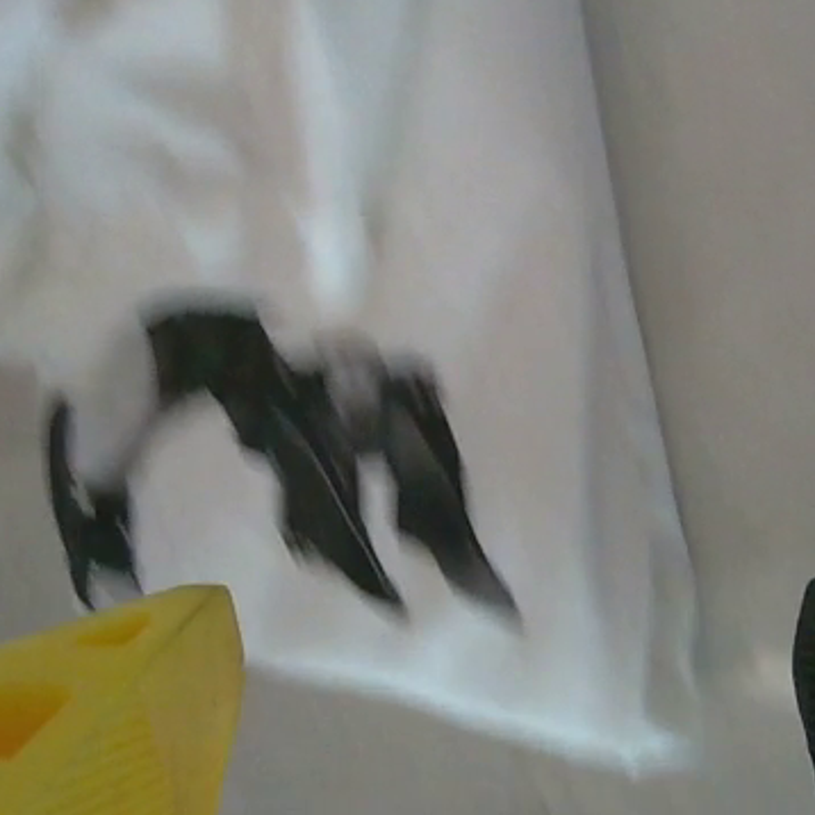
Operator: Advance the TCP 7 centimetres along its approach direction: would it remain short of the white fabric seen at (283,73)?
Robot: Yes.
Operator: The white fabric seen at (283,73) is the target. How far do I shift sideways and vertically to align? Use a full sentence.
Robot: The horizontal and vertical correction to target the white fabric seen at (283,73) is 6.0 centimetres left and 2.0 centimetres up.
